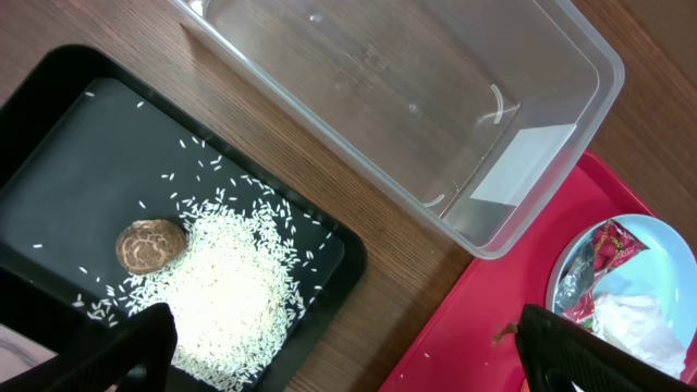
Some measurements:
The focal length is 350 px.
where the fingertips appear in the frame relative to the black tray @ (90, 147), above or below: Below
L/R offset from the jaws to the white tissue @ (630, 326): Right: 26.8 cm
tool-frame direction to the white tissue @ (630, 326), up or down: Down
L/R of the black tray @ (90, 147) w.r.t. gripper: Left
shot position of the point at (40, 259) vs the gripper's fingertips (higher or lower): Higher
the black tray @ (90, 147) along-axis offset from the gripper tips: 19.3 cm
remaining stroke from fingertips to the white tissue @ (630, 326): 17.5 cm
